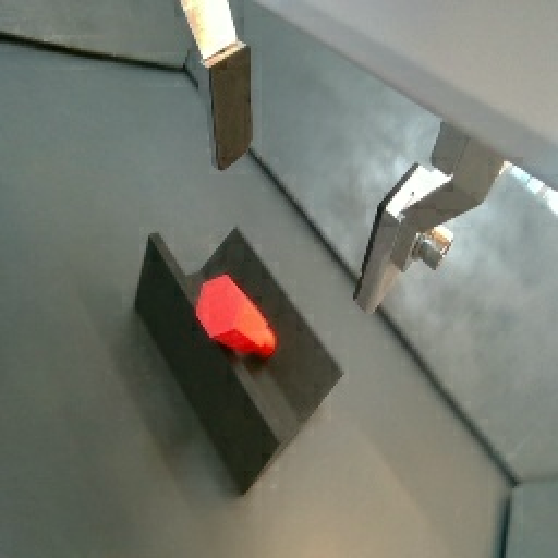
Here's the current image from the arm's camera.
Depth reading at pixel column 42, row 138?
Around 11.1 inches.
In this picture, how far from the camera is pixel column 16, row 22?
Depth: 13.2 inches.
Between pixel column 35, row 517 and pixel column 301, row 195, what's closest to the camera?
Looks like pixel column 35, row 517.
Need the farther of pixel column 107, row 369 and pixel column 25, row 164 from the camera.
Pixel column 25, row 164 is the farther one.
